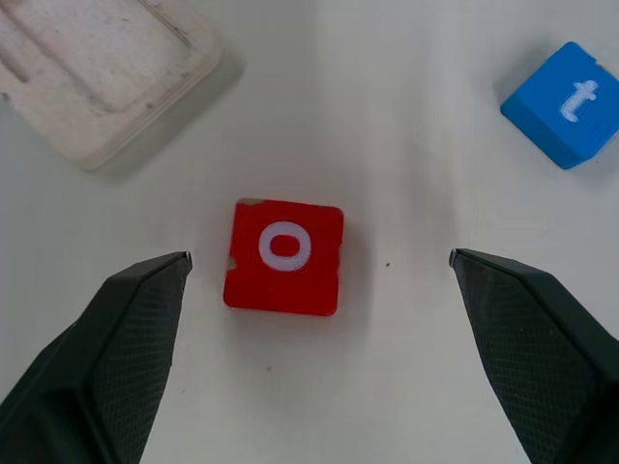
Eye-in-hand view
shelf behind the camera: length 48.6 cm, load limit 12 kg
> What's the camera depth reading for the blue block located at <566, 105>?
0.12m
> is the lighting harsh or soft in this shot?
fairly soft
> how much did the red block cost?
i can't tell its price from a photo.
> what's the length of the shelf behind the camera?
the shelf is listed as 48.6 cm long.
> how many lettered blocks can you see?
two
> Is the point at <463, 285> at a shallower depth than the point at <22, 130>?
yes
> Given the point at <570, 300> and the point at <73, 107>, return the one farther from the camera.
the point at <73, 107>
